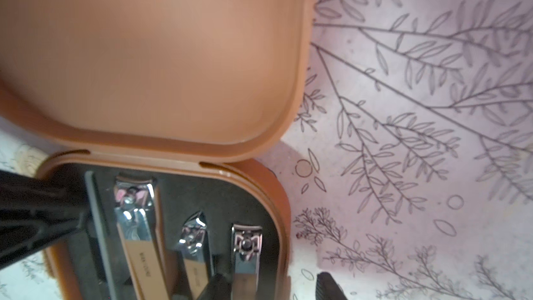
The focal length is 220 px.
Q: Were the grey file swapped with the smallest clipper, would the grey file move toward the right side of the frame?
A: Yes
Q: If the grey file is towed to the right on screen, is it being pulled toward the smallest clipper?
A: Yes
